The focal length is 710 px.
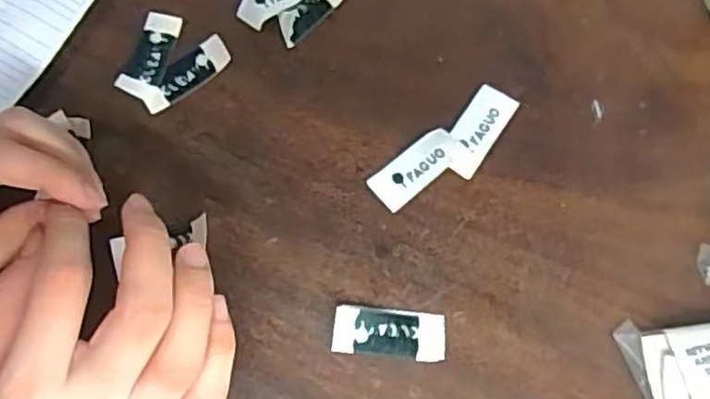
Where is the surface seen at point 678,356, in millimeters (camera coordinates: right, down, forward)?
(136, 67, 309)

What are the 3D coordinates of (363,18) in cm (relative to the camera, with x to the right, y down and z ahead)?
(0.4, -9.3, 36.8)

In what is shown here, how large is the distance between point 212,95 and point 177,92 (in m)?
0.02

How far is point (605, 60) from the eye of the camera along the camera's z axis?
36.9cm

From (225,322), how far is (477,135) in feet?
0.53

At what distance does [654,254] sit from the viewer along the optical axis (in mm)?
341

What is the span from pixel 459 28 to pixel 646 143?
0.11 meters

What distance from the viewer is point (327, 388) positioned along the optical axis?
12.25 inches

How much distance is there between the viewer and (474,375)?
12.48 inches

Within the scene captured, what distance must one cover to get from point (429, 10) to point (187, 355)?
224 millimetres

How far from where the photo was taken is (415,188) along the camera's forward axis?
0.34m

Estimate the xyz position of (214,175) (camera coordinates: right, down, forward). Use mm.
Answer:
(-68, -12, 337)

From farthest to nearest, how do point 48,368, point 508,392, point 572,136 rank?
point 572,136, point 508,392, point 48,368

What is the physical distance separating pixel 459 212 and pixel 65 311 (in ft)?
0.61

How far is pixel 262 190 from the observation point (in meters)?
0.34

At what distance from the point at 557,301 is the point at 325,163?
0.12 meters

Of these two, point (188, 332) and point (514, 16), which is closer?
point (188, 332)

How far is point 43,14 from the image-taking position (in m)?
0.34

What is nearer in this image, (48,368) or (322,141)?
(48,368)

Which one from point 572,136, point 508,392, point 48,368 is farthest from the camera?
point 572,136

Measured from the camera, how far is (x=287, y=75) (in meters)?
0.35

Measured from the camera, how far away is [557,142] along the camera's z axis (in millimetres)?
353

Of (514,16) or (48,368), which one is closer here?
(48,368)
